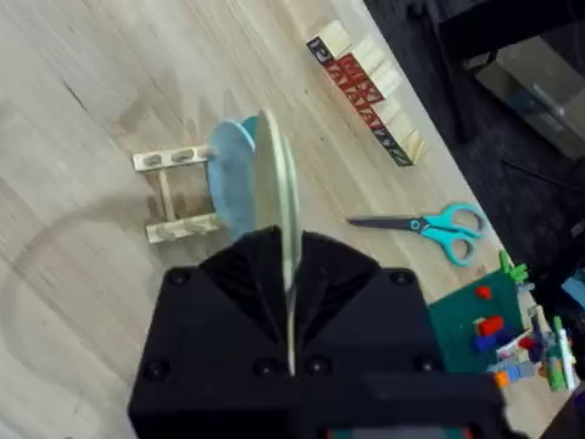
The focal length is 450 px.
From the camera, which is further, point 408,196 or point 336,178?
point 408,196

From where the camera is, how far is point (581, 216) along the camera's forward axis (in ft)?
6.919

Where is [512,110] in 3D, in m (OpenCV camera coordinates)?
(0.935, -0.465, 1.901)

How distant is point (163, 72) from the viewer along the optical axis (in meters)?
0.422

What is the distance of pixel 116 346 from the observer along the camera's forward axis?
0.422m

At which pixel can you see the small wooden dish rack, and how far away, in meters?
(166,159), 0.412 meters

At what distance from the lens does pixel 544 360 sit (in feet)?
1.750

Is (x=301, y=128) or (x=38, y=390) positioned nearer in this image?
(x=38, y=390)

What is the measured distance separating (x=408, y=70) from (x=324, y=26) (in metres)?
1.297

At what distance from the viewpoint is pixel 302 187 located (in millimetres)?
490

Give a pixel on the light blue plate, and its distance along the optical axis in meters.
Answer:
[230,183], 0.408 meters

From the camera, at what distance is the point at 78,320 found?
40.7cm

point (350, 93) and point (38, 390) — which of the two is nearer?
point (38, 390)

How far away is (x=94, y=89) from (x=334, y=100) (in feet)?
0.812

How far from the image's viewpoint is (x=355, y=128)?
0.512 metres

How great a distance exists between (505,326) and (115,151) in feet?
1.773

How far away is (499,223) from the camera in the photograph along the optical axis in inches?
74.85

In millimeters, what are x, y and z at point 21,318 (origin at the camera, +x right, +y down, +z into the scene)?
(-237, 87, 388)

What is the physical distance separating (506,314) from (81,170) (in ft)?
1.852

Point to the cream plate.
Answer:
[279, 171]
